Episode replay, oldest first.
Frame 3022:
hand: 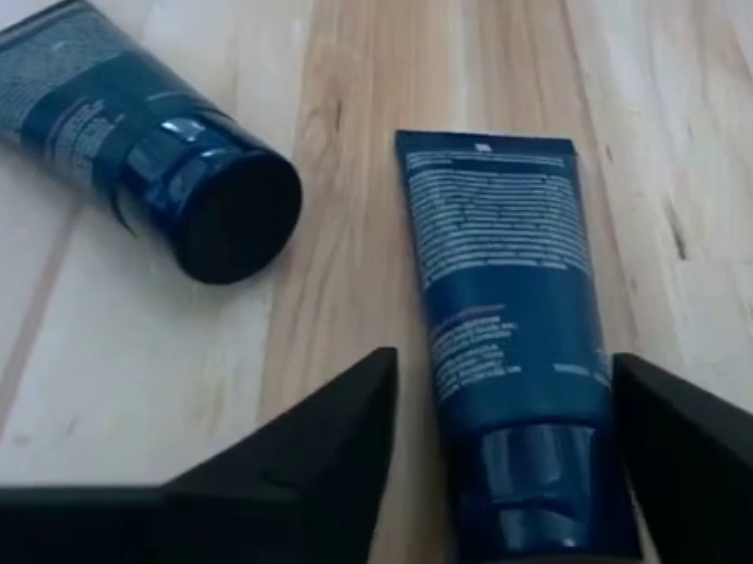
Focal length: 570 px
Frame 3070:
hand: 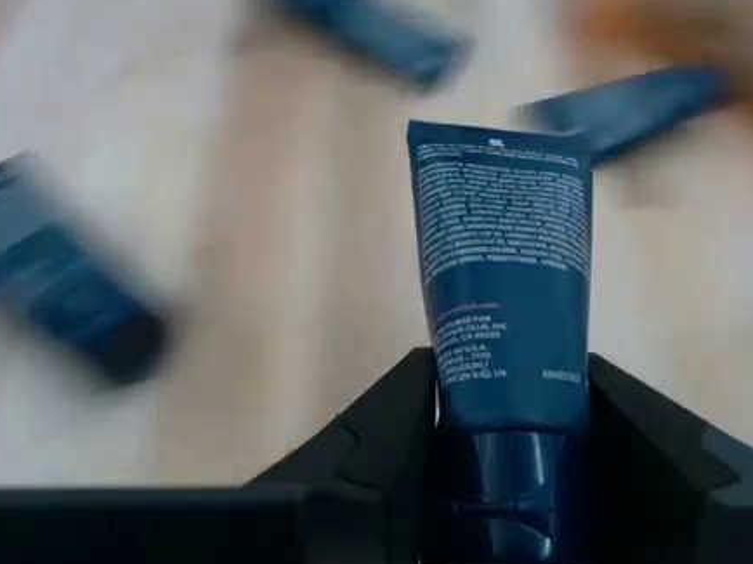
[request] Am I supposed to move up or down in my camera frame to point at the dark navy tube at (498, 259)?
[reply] up
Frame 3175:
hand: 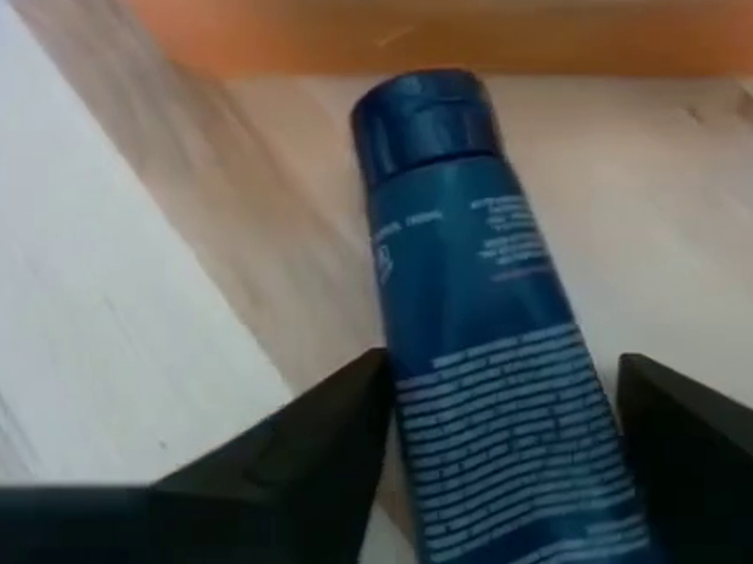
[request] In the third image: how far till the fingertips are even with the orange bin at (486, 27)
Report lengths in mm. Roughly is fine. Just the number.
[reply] 41
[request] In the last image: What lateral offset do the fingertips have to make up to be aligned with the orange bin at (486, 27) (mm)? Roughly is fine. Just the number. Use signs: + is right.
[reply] -3
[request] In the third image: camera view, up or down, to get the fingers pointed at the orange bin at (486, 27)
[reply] up
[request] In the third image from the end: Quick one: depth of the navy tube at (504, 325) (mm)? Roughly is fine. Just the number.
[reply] 97
